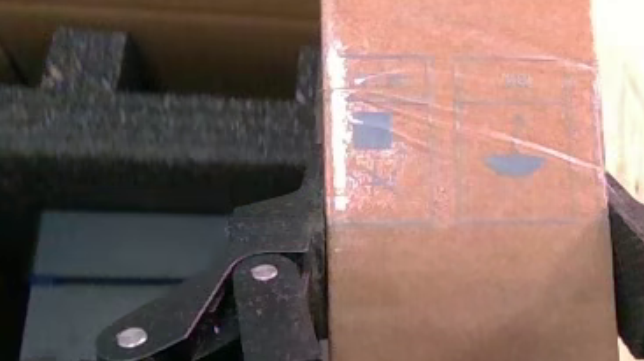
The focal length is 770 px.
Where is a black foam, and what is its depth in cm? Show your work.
Location: (74, 144)
Opposite edges: (87, 29), (135, 211)
Size in the image = √((135 - 87)² + (211 - 29)²) = 188 px
True size ≈ 10.4 cm
Distance = focal length × true size / size in the image = 770 × 10.4 / 188 = 42.6 cm
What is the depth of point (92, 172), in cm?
40.3
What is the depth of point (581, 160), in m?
0.142
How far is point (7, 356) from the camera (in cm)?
53.2
